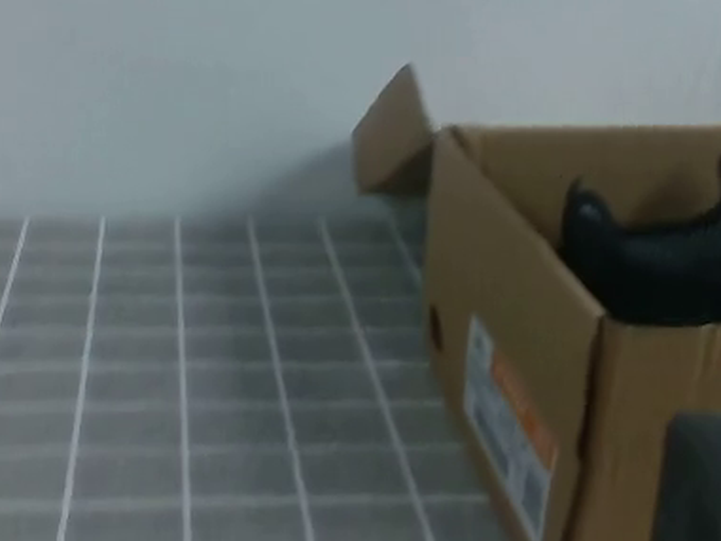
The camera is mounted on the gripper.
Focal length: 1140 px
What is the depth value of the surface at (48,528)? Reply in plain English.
The distance from the camera to the surface at (48,528) is 45.0 centimeters.

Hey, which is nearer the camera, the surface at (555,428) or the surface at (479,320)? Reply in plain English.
In this photo, of the surface at (555,428) and the surface at (479,320), the one closer to the camera is the surface at (555,428).

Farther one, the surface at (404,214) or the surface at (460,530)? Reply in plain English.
Of the surface at (404,214) and the surface at (460,530), the one with the larger depth is the surface at (404,214).

